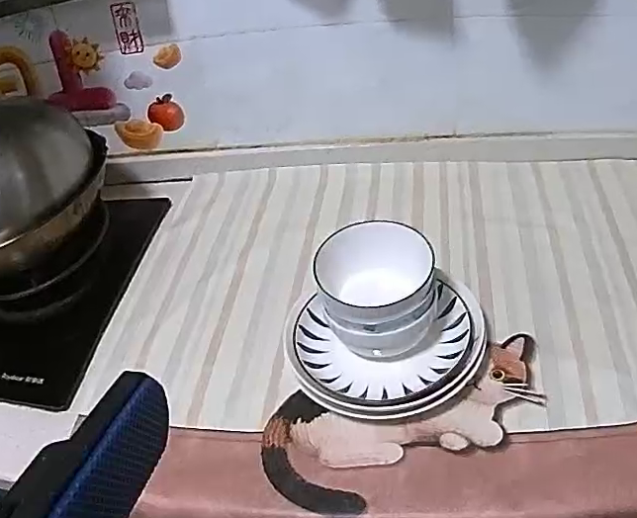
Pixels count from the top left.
what depth is the striped counter cloth at [612, 245] at
(a) 690 millimeters
(b) 450 millimeters
a
Relative to the camera, is the point at [297, 117] farther off than the point at [246, 343]?
(a) No
(b) Yes
b
Let me know the depth of the point at [500, 271].
(a) 308 millimeters
(b) 461 millimeters
(c) 689 millimeters
(d) 1031 millimeters
c
What's the distance to the point at [557, 101] from the camera position?
(a) 789 millimeters
(b) 1367 millimeters
a
So how far away from us is the point at [578, 403] in this picture?
(a) 535 millimeters
(b) 247 millimeters
a
In terms of distance from the camera, does the point at [305, 497] exceed the point at [615, 153]?
(a) No
(b) Yes
a
